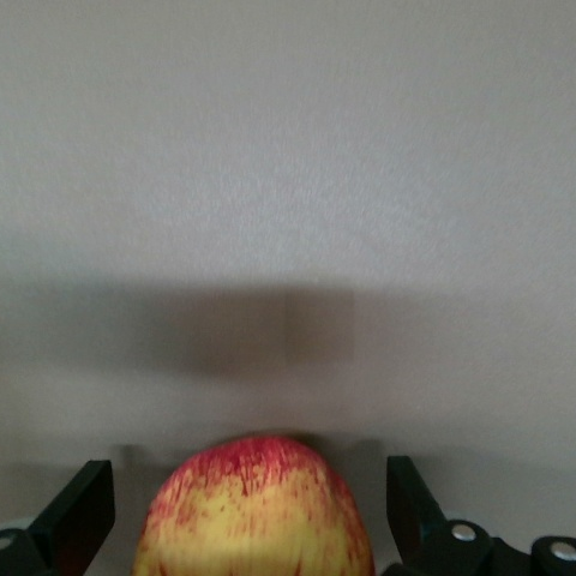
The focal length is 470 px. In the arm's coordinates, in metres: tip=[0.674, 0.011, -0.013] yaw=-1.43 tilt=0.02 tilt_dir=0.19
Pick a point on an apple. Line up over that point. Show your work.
Apple: at (256, 510)
Going straight down, the gripper lands at: (252, 469)
Gap right in the image ≈ 0.004 m
Gap up in the image ≈ 0.008 m (measured parallel to the ground, though from here the point appears below the landing spot)
Image right, in the arm's axes = (cos(yaw), sin(yaw)) = (cos(-1.43), sin(-1.43)) = (0.140, -0.990)
Image up, in the arm's axes = (-sin(yaw), cos(yaw)) = (0.990, 0.140)
Move = gap right * image right + gap up * image up = 0.004 * (0.140, -0.990) + 0.008 * (0.990, 0.140) = (0.008, -0.003) m
New position = tip + move = (0.674, 0.011) + (0.008, -0.003) = (0.682, 0.008) m
Distance to move = sqrt(0.008^2 + (-0.003)^2) = 0.009 m
Already lined up (within 0.02 m)? 0.009 < 0.02, so yes
